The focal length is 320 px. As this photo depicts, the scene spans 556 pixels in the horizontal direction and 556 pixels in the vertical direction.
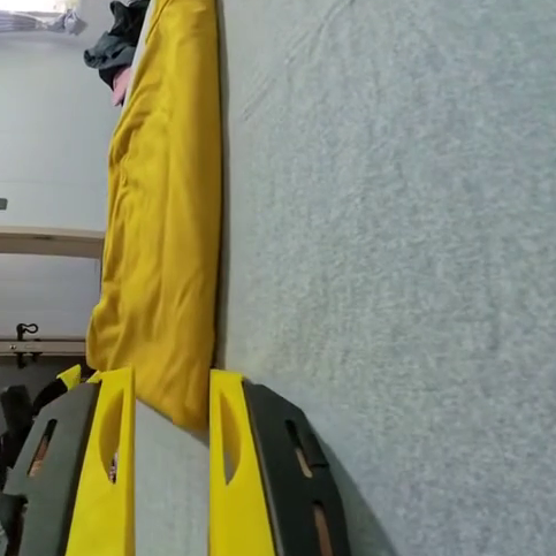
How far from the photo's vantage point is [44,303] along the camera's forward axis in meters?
2.80

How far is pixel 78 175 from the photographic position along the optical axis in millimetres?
3013

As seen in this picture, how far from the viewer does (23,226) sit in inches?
98.22

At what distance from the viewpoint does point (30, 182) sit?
2.69 m

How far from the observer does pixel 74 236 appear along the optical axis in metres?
2.77

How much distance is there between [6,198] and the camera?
8.202 ft
